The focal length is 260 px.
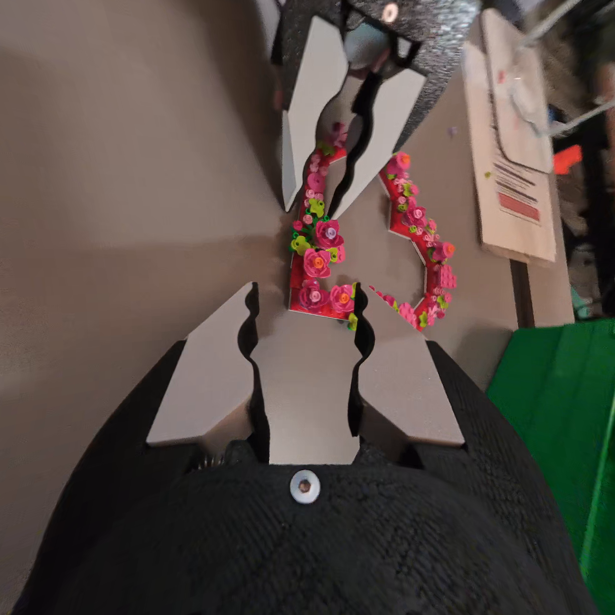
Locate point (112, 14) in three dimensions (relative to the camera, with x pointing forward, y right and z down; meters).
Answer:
(0.159, -0.120, -0.180)

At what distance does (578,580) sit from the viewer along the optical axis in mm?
42

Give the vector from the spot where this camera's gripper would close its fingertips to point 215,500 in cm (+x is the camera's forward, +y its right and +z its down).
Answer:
(-10.5, -1.7, 5.0)

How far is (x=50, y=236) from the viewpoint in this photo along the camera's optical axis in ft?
0.452

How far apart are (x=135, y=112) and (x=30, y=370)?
0.160 m

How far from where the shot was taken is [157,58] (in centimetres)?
16.9

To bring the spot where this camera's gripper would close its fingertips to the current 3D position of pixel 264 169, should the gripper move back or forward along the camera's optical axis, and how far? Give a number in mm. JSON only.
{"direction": "forward", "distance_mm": 45}

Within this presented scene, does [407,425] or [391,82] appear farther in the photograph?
[391,82]

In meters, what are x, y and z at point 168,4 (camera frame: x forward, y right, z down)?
(0.174, -0.094, -0.205)

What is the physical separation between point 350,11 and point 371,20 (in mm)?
12

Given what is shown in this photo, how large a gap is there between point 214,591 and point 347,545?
21mm

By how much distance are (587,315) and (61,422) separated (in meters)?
2.156

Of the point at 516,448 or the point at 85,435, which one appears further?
the point at 85,435

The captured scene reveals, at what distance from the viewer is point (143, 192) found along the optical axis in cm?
16.0

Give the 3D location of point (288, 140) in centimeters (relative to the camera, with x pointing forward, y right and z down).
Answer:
(16.2, -1.2, -10.5)

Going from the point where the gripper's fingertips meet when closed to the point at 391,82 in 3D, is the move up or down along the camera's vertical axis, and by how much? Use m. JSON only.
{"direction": "up", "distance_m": 0.115}

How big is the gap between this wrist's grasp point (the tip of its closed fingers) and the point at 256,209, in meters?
0.081

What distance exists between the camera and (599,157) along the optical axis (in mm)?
1180

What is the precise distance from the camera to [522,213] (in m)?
0.377

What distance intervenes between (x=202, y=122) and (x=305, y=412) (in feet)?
0.724

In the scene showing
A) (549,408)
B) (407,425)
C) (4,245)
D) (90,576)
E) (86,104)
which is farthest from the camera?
(549,408)

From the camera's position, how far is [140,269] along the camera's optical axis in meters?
0.156

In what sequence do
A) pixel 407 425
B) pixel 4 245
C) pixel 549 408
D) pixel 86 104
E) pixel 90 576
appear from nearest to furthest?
pixel 90 576, pixel 407 425, pixel 4 245, pixel 86 104, pixel 549 408

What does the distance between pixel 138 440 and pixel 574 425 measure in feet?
1.041

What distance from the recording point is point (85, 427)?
0.451ft

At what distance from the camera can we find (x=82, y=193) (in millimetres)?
146
